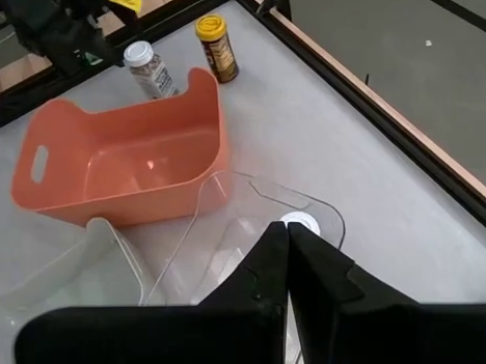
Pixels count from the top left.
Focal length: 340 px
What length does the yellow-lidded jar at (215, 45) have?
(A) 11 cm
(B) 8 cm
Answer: A
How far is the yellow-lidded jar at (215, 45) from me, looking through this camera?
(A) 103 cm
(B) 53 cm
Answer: B
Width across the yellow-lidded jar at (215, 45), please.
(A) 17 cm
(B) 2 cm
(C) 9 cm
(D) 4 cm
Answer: D
